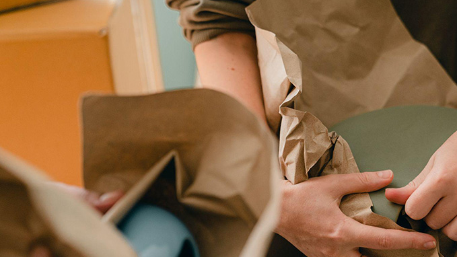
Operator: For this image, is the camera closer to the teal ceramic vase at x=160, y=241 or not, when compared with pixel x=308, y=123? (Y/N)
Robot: Y
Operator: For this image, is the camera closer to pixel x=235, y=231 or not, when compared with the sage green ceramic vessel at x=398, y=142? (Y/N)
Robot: Y
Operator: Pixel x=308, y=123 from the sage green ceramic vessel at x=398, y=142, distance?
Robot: about 15.8 centimeters
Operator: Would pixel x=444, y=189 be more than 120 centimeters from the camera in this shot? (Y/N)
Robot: N
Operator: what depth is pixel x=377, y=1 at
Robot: about 98.8 centimeters
